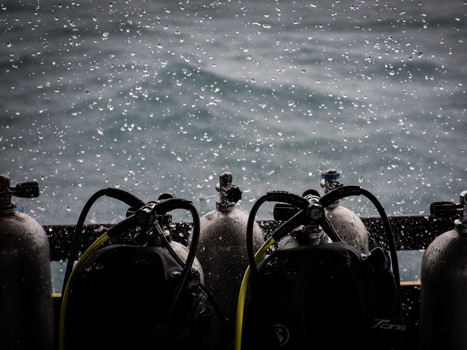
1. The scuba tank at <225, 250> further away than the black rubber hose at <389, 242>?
Yes.
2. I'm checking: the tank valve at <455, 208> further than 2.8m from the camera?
No.
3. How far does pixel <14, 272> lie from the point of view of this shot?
1.42m.
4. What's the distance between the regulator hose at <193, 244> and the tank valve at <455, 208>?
0.63m.
